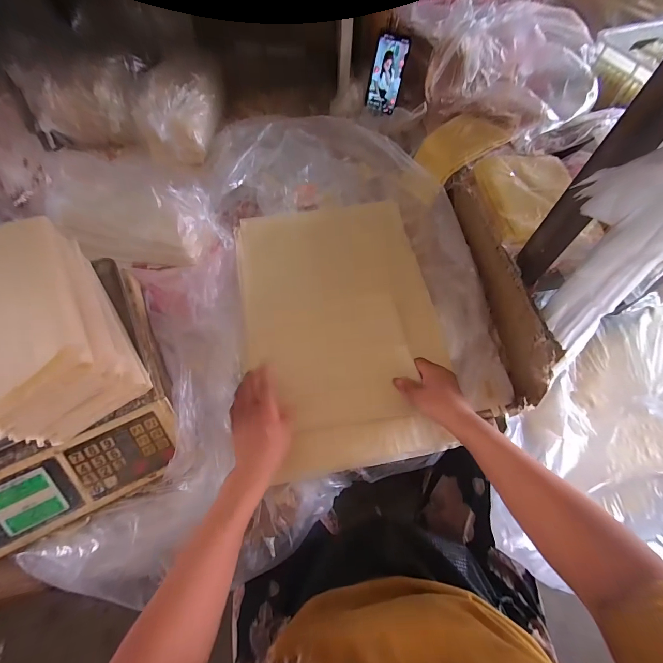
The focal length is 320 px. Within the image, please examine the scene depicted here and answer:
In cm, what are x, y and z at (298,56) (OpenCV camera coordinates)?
(-9.8, -82.3, 96.4)

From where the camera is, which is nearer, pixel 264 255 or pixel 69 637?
pixel 264 255

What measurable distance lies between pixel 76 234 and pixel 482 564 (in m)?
0.826

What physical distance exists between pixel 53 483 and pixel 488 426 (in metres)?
0.531

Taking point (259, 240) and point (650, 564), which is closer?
point (650, 564)

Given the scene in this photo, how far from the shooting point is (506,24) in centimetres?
62.4

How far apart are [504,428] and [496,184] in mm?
430

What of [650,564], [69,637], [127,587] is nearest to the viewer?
[650,564]

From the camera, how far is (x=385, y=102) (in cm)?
75.4

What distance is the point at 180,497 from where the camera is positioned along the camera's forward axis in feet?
1.331

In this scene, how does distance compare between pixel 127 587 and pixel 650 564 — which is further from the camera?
pixel 127 587

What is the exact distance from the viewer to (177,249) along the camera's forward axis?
0.563 m

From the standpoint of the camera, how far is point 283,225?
658 millimetres

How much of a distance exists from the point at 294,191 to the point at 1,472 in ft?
2.046

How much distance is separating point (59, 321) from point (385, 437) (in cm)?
53.2

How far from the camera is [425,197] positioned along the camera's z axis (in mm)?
652

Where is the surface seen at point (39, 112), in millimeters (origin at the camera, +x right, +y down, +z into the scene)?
(-609, -455, 671)

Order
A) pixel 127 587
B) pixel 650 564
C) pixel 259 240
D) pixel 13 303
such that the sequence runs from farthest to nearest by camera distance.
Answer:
pixel 259 240
pixel 127 587
pixel 13 303
pixel 650 564

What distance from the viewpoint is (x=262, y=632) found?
0.401m

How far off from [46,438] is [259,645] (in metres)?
0.351

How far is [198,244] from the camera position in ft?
1.932

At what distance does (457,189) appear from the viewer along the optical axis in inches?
23.88

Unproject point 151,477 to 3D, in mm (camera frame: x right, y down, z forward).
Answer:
(-238, 194, 427)
